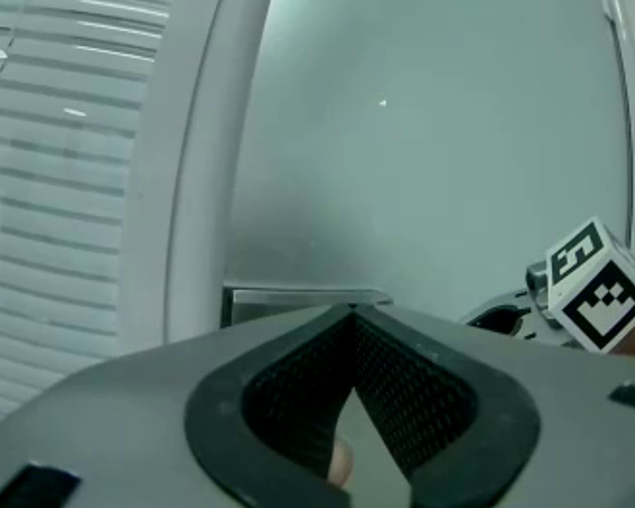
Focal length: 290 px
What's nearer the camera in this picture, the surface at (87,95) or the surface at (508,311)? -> The surface at (87,95)
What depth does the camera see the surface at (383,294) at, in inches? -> About 12.3 inches
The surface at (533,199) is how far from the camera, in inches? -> About 14.3 inches
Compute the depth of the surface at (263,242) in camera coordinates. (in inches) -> About 10.2 inches
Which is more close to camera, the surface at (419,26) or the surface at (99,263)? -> The surface at (99,263)
